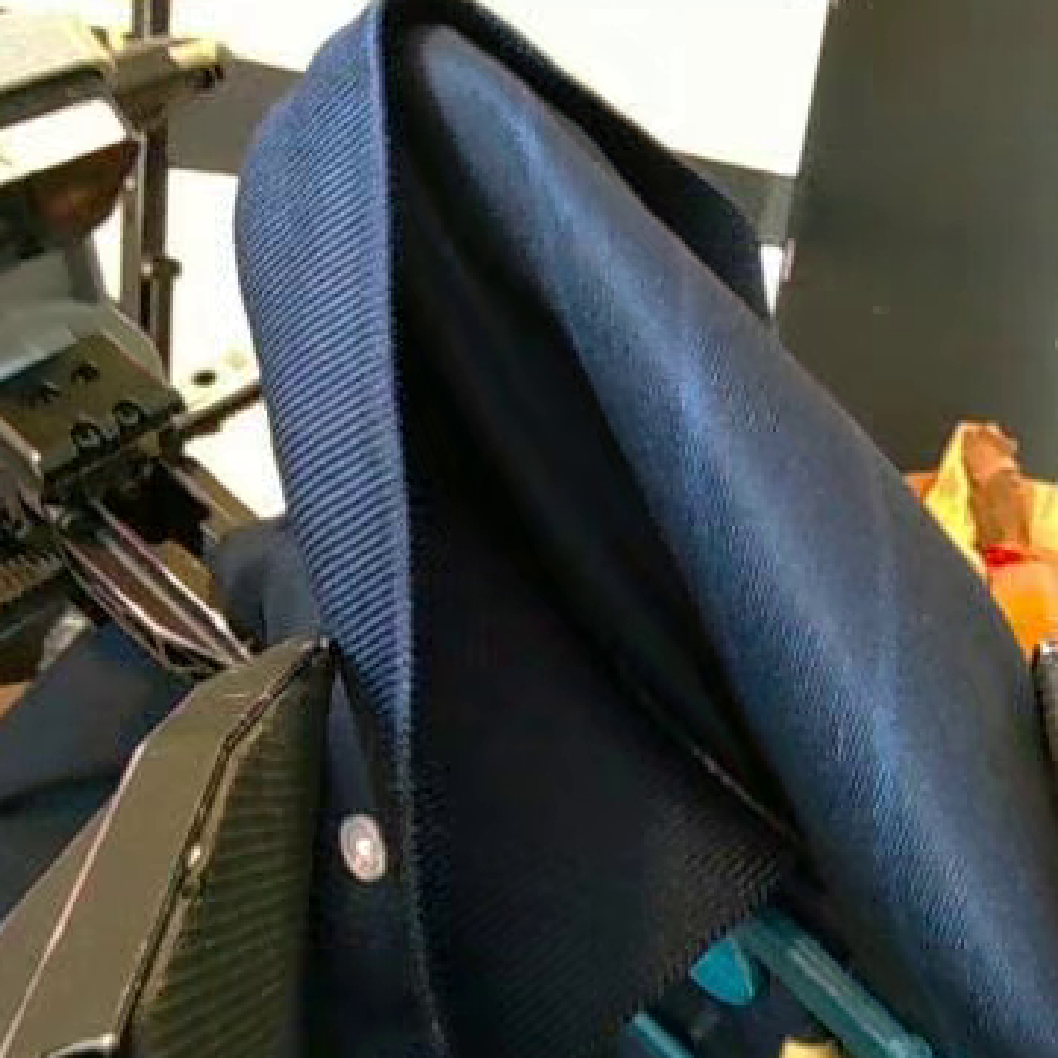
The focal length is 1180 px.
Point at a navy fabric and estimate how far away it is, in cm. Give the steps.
Location: (659, 630)
Endpoints: (370, 740), (956, 556)
Span in the image = sqrt((956 - 370)^2 + (740 - 556)^2) = 614 px
True span ≈ 5.5 cm
Depth = focal length * true span / span in the image = 1180 * 5.5 / 614 = 10.6 cm
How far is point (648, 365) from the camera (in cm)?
10.0
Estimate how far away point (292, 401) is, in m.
0.105
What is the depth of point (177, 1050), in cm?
6.8
